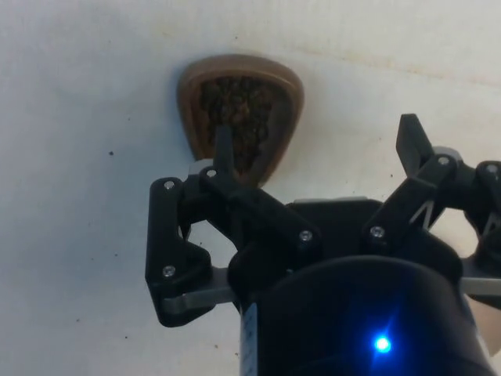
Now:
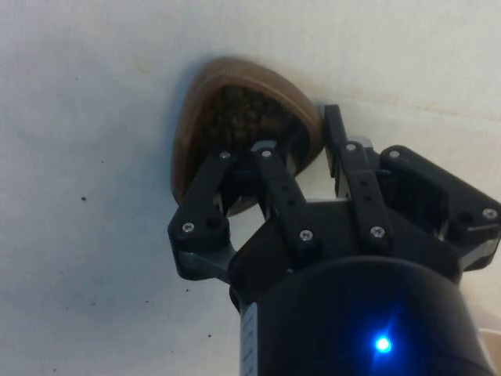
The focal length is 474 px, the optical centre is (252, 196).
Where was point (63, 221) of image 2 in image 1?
[91, 174]
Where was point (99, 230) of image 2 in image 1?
[122, 184]
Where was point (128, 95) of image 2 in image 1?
[152, 56]
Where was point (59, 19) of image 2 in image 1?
out of view
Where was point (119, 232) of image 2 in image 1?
[140, 186]
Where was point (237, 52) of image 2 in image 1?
[249, 17]
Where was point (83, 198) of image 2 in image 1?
[110, 153]
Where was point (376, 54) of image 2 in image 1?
[370, 21]
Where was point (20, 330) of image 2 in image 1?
[47, 280]
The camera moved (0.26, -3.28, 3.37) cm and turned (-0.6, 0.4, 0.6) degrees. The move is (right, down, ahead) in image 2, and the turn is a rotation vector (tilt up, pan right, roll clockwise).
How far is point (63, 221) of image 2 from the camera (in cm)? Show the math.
Match in image 1: (91, 174)
Lens distortion: small
With the camera's turn undone = (91, 174) rotated by (0.6, -0.4, -0.6) degrees = (87, 171)
Shift in y = 171 - 221 = -50 px
Pixels from centre = 171 - 196 = -25 px
Depth = (focal length · move down - pixels from centre · move ahead) / shift = (474 · (-3.28) - (-25) · 3.37) / (-50) = (-1554.72 - (-84.25)) / (-50) = -1470.47 / (-50) = 29.4 cm
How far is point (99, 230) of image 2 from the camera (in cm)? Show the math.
Match in image 1: (122, 184)
Lens distortion: small
With the camera's turn undone = (122, 184) rotated by (0.6, -0.4, -0.6) degrees = (118, 180)
Shift in y = 180 - 230 = -50 px
Pixels from centre = 180 - 196 = -16 px
Depth = (focal length · move down - pixels from centre · move ahead) / shift = (474 · (-3.28) - (-16) · 3.37) / (-50) = (-1554.72 - (-53.92)) / (-50) = -1500.8 / (-50) = 30.0 cm
